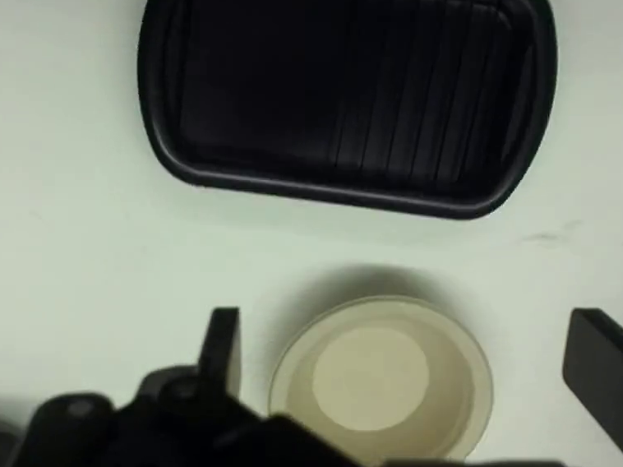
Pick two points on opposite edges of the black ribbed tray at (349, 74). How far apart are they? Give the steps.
Actual size ≈ 26.0 cm
Edges: (140, 49), (550, 103)
Size in the image = √((550 − 140)² + (103 − 49)²) = 414 px
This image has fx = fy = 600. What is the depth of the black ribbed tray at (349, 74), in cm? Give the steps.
Distance = focal length × actual size ÷ size in the image = 600 × 26.0 ÷ 414 = 37.7 cm
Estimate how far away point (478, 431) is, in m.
0.434
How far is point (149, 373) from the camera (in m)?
0.446
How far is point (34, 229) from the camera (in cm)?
41.3
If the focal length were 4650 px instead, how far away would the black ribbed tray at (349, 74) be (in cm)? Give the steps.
Distance = focal length × actual size ÷ size in the image = 4650 × 26.0 ÷ 414 = 292.0 cm
